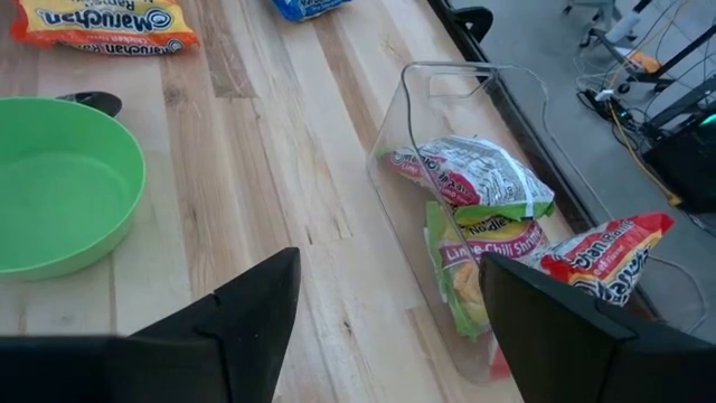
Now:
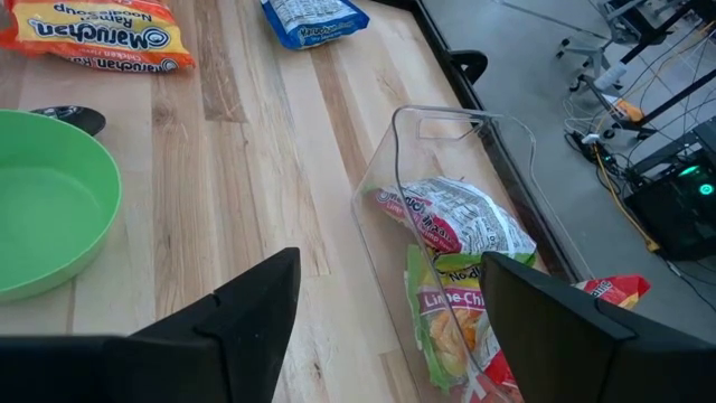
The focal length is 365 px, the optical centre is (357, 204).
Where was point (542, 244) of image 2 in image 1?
[559, 194]
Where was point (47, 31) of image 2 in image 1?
[55, 20]
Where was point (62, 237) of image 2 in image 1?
[94, 217]
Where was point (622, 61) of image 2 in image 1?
[635, 9]
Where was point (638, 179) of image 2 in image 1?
[656, 133]
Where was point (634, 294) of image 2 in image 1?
[658, 231]
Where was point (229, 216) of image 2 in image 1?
[249, 188]
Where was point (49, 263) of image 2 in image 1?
[86, 241]
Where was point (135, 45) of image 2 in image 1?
[140, 28]
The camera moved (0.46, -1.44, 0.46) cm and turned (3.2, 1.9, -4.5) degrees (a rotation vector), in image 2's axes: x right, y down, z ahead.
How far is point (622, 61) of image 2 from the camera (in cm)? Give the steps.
Match in image 1: (635, 9)
Lens distortion: small
Without the rotation = (635, 9) rotated by (-3.2, -1.9, 4.5) degrees = (622, 59)
Disparity in y = 59 - 61 = -2 px, too small to triangulate
Depth by eye ≈ 302.2 cm
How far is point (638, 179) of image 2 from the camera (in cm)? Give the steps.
Match in image 1: (656, 133)
Lens distortion: small
Without the rotation = (656, 133) rotated by (-3.2, -1.9, 4.5) degrees = (638, 178)
Disparity in y = 178 - 179 = -1 px, too small to triangulate
Depth by eye ≈ 252.7 cm
